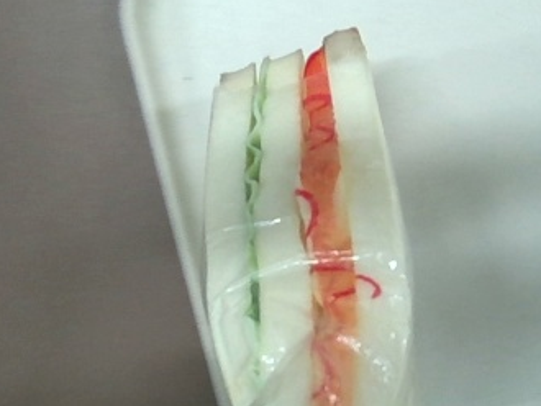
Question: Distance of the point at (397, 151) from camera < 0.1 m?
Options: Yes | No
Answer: No

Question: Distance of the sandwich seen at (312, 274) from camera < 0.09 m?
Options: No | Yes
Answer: No

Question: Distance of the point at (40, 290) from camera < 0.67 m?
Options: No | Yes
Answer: Yes

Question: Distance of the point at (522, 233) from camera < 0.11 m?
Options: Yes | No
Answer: No

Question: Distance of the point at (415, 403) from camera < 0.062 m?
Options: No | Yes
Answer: No

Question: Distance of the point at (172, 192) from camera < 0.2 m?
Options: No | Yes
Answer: No

